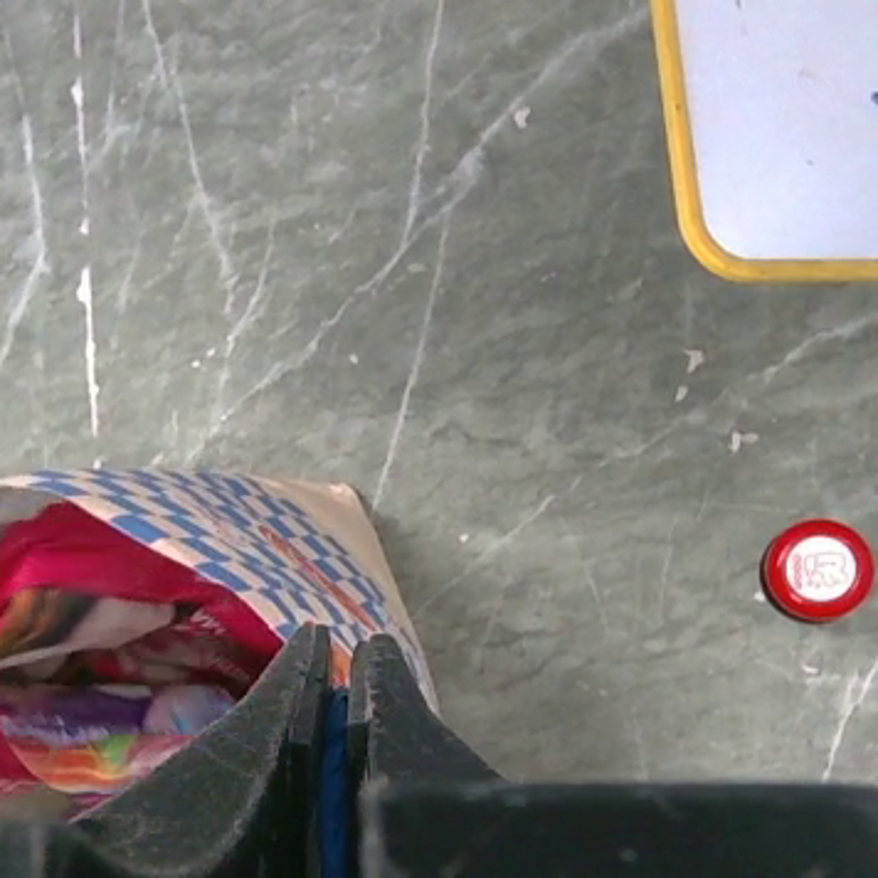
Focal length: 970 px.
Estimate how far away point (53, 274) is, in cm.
56.7
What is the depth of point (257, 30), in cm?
52.5
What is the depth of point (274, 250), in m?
0.512
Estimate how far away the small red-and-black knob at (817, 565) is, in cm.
33.9
